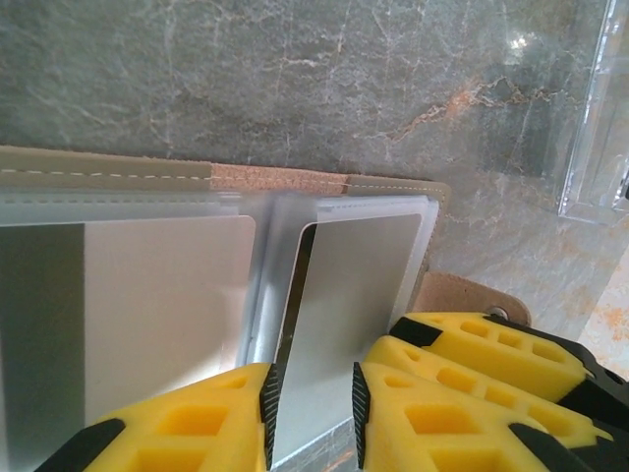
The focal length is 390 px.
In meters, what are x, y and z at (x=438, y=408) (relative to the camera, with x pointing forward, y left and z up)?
(0.071, -0.024, -0.032)

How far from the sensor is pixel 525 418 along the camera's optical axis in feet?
0.213

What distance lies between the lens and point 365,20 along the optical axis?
9.8 centimetres

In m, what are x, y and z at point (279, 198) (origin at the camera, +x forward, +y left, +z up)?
(0.098, 0.008, 0.010)

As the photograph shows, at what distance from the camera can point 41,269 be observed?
0.067m

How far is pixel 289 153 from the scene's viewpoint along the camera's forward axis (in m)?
0.099

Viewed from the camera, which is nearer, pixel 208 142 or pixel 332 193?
pixel 208 142

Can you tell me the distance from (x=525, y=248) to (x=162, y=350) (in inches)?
9.27

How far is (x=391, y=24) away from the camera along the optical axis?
0.342ft

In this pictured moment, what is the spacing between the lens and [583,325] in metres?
0.545

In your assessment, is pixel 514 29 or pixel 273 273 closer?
pixel 273 273

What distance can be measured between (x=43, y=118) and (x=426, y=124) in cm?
10.9

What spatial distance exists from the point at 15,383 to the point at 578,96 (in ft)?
0.873

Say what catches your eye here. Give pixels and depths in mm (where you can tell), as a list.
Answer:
- pale credit card [343, 295]: 121 mm
- acrylic stand [600, 127]

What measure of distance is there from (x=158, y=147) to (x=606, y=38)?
0.239 m

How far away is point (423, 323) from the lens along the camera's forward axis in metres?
0.142

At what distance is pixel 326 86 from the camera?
0.322ft

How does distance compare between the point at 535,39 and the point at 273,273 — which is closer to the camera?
the point at 273,273
